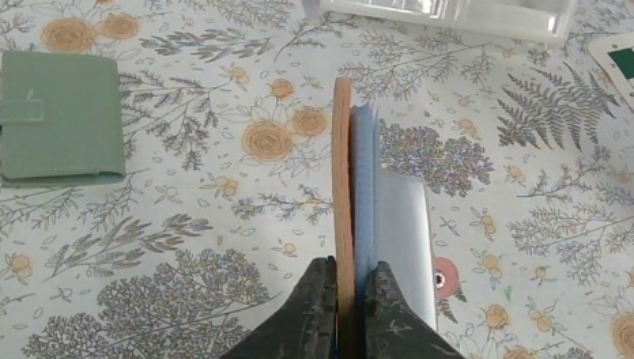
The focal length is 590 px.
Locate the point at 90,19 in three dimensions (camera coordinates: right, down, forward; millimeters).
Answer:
(-186, -131, 500)

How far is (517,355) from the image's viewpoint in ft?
1.34

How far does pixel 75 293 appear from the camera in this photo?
1.253 ft

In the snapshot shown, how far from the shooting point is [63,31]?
48.8 centimetres

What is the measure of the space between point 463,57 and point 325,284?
476 millimetres

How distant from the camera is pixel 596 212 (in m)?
0.49

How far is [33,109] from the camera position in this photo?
1.380 feet

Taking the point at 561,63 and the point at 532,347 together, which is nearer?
the point at 532,347

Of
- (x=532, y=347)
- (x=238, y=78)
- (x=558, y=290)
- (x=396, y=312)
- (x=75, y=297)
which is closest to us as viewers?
(x=396, y=312)

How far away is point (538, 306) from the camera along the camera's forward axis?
1.418ft

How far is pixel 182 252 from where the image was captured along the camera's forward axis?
40.8cm

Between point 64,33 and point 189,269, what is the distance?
0.23 metres

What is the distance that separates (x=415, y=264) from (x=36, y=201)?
295 millimetres

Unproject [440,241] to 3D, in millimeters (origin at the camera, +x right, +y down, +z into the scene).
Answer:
(96, 48, 447)

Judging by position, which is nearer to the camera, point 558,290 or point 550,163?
point 558,290

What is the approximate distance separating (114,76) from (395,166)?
22.8 centimetres

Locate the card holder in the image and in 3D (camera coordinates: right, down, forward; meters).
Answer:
(362,159), at (0.010, -0.004, 0.129)

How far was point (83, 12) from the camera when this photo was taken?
50.2cm
